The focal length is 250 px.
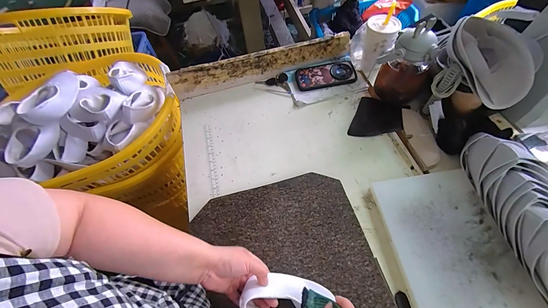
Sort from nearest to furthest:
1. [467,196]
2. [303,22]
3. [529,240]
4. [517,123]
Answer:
[529,240], [467,196], [517,123], [303,22]

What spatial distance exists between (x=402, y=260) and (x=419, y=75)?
41.2 cm

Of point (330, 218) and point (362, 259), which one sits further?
point (330, 218)

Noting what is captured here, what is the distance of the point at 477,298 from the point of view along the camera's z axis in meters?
0.41

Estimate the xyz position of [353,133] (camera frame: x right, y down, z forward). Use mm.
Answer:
(201, -51, 635)

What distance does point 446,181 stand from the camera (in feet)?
1.70

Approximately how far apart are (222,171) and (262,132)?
0.14 meters

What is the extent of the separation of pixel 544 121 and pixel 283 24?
64.59 inches

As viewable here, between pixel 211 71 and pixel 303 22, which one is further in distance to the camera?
pixel 303 22

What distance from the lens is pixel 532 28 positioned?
0.52 metres

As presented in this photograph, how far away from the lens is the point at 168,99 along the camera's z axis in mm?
715

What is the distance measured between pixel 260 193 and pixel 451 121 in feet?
1.48

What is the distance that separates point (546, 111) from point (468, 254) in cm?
37.4

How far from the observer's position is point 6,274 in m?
0.16

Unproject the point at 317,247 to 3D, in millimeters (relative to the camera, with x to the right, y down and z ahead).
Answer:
(84, 181, 486)

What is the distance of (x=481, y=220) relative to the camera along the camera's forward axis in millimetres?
470

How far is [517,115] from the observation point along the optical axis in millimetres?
571

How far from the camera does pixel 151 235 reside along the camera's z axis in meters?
0.35

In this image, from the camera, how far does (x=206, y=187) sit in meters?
0.59

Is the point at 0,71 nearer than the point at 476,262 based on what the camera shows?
No

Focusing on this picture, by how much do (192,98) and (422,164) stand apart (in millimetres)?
636

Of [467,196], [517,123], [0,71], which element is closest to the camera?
[467,196]

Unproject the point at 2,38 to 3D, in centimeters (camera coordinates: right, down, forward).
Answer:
(-97.2, -41.5, 90.4)
